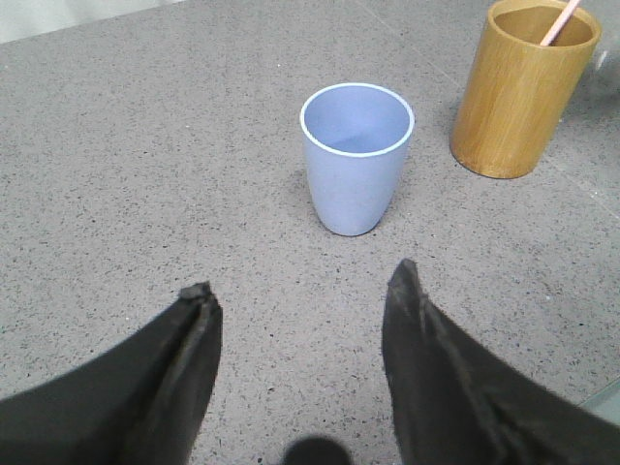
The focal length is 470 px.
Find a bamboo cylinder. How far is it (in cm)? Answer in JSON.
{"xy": [521, 82], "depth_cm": 35.8}
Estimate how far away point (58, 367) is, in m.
0.324
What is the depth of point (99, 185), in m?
0.433
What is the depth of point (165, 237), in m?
0.393
